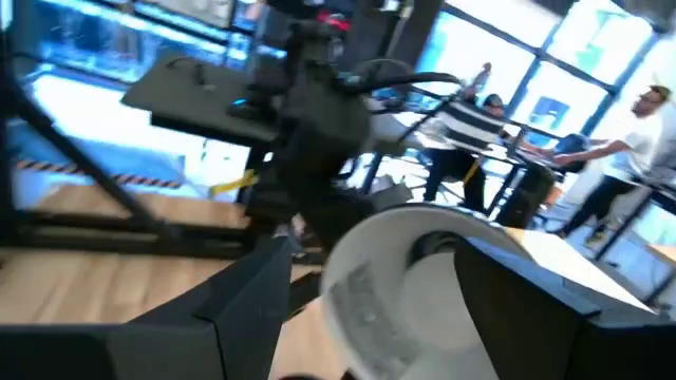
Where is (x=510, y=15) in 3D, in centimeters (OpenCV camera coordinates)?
(155.0, -165.5, 317.1)

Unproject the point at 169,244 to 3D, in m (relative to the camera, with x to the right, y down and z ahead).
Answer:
(-0.279, 0.083, 0.546)

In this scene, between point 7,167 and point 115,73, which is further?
point 115,73

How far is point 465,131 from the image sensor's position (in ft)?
7.65

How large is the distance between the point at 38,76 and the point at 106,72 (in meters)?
0.46

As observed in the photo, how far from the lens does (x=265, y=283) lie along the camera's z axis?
8.1 cm

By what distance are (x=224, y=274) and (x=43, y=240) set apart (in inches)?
22.46

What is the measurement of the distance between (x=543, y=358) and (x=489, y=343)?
0.068 feet

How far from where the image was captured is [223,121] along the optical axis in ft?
2.70

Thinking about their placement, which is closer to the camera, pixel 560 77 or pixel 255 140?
pixel 255 140

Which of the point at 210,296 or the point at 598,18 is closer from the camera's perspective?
the point at 210,296

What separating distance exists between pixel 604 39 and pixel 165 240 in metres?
4.17

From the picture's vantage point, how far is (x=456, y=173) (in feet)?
8.31

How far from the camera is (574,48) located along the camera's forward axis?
10.760 ft

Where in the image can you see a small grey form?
[432, 246]

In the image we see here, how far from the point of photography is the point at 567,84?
3416 mm

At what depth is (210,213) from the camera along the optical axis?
2.237 feet

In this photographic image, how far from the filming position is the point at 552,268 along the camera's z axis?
3.470 feet
